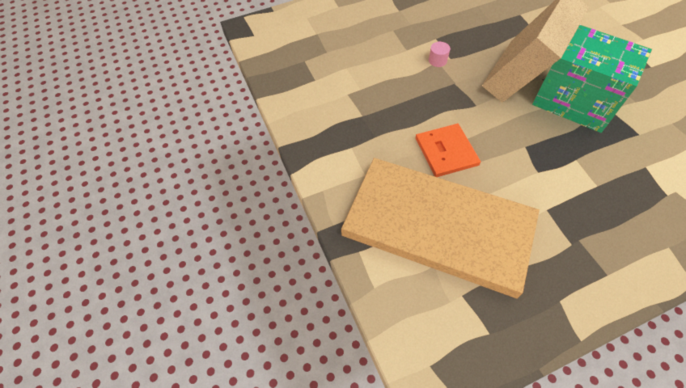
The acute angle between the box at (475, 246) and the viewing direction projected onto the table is 65 deg.
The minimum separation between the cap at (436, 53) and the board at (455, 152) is 12.6 cm.
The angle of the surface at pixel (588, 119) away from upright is 0 deg.
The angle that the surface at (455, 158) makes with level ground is 0 deg.
